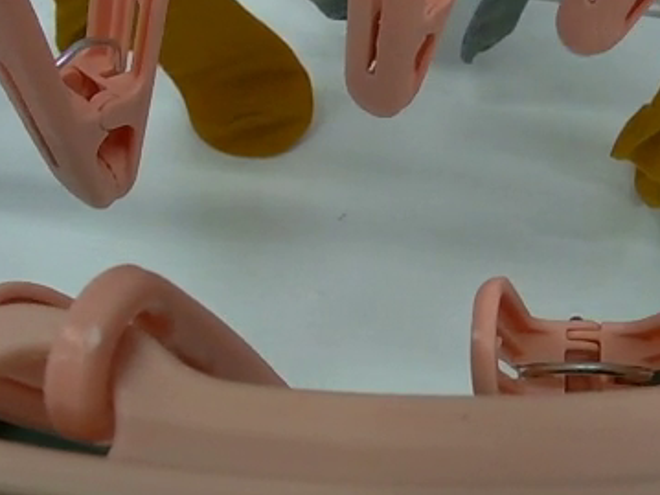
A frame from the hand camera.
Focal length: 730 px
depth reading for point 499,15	41.8 cm
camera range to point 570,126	46.8 cm
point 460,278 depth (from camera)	43.5 cm
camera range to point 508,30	44.1 cm
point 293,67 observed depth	45.2 cm
